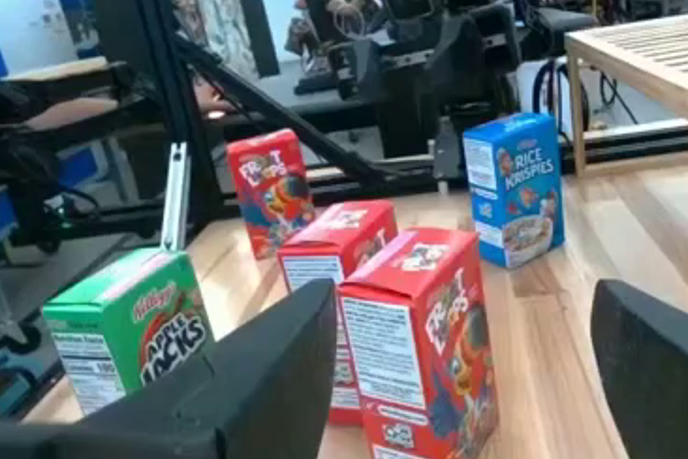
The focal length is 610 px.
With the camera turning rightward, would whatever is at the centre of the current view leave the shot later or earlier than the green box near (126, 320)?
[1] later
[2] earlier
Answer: [1]
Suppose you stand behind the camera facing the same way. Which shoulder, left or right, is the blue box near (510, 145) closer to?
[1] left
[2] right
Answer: [2]
